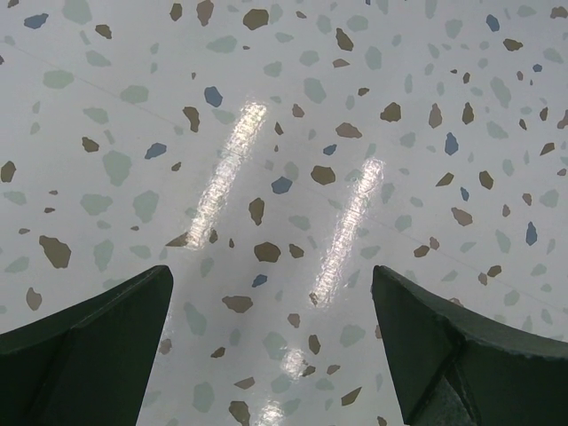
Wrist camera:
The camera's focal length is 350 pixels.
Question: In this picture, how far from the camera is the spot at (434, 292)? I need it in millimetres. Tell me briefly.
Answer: The camera sees the spot at (434, 292) at a depth of 269 millimetres.

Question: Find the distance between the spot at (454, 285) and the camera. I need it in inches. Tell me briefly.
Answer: The estimated depth of the spot at (454, 285) from the camera is 10.7 inches.

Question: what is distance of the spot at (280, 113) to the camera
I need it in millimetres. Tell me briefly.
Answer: The distance from the camera to the spot at (280, 113) is 259 millimetres.

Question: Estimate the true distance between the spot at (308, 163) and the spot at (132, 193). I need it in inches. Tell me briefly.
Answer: The estimated distance from the spot at (132, 193) to the spot at (308, 163) is 5.0 inches.

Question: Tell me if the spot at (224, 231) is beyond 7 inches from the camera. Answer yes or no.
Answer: Yes

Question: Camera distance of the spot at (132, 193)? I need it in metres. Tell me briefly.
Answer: The camera sees the spot at (132, 193) at a depth of 0.235 metres.

